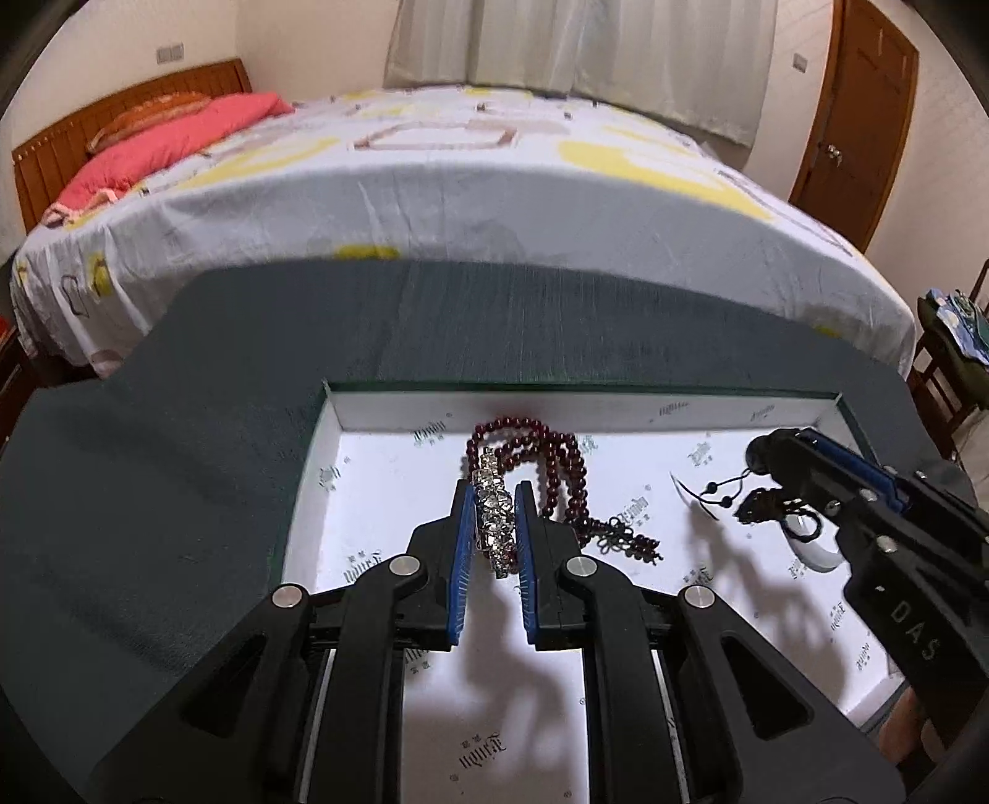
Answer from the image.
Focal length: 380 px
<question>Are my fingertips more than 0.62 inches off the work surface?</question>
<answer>Yes</answer>
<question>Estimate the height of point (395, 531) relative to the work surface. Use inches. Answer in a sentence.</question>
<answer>Relative to the work surface, the height of point (395, 531) is 0.0 inches.</answer>
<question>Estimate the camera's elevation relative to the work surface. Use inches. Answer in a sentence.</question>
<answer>The lens's height over the work surface is 5.9 inches.</answer>
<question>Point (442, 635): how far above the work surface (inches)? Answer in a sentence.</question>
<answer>Measured up from the work surface, point (442, 635) is at 2.8 inches.</answer>
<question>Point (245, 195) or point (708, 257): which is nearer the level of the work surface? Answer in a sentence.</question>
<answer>Of point (245, 195) and point (708, 257), point (708, 257) is lower.</answer>
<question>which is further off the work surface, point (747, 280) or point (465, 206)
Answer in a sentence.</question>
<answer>The one that's higher is point (465, 206).</answer>
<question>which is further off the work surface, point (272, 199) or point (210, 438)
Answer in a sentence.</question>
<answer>Of point (272, 199) and point (210, 438), point (272, 199) is higher.</answer>
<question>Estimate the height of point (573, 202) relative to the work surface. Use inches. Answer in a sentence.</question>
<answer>Measured up from the work surface, point (573, 202) is at 2.6 inches.</answer>
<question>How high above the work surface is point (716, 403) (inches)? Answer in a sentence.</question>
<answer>Relative to the work surface, the height of point (716, 403) is 1.0 inches.</answer>
